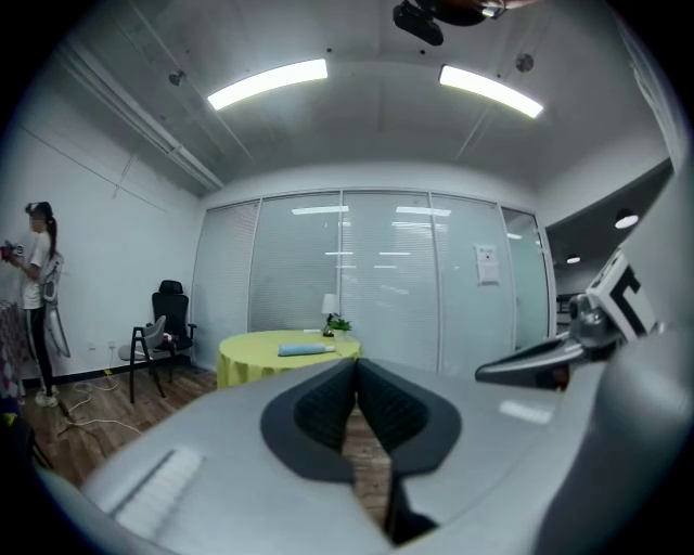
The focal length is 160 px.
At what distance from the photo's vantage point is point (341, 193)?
1882mm

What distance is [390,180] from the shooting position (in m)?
1.881

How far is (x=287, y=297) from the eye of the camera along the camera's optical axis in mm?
1735

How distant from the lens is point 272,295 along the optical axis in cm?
174.7

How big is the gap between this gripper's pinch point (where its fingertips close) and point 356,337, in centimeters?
163.5

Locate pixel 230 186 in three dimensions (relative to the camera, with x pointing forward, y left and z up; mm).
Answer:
(2027, 1865, 1404)

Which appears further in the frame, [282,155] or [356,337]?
[282,155]

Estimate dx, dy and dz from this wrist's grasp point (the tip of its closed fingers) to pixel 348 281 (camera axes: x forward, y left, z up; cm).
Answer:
(162.0, 2.2, 0.4)

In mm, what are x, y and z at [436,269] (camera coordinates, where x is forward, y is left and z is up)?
(1688, -959, 81)

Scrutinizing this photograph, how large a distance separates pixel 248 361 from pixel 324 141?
110.37 inches

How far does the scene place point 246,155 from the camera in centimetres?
209.8

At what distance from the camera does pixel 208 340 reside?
1.704 meters

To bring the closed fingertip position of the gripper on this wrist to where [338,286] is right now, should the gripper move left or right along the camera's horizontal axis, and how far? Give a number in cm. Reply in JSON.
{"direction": "left", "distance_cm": 12.5}

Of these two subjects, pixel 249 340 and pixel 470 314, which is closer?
pixel 249 340

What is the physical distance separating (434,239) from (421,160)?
1201 millimetres

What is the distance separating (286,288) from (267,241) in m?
0.656

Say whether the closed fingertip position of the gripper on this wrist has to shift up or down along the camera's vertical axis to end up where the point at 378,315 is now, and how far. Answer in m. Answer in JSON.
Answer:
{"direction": "down", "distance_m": 0.356}

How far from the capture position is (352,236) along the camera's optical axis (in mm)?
1800

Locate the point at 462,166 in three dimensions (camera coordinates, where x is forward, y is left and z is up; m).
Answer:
(1.866, -1.668, 1.641)

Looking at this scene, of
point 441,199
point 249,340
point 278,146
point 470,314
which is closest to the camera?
point 249,340

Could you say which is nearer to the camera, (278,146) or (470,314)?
(470,314)

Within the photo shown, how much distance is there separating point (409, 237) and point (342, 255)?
78.4 centimetres

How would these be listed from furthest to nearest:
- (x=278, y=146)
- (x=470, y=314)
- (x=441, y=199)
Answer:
(x=278, y=146) > (x=441, y=199) > (x=470, y=314)

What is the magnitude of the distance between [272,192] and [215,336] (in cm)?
207.0

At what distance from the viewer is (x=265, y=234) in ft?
6.118

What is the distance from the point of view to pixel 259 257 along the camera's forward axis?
1.824 metres

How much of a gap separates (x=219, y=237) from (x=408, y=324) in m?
2.670
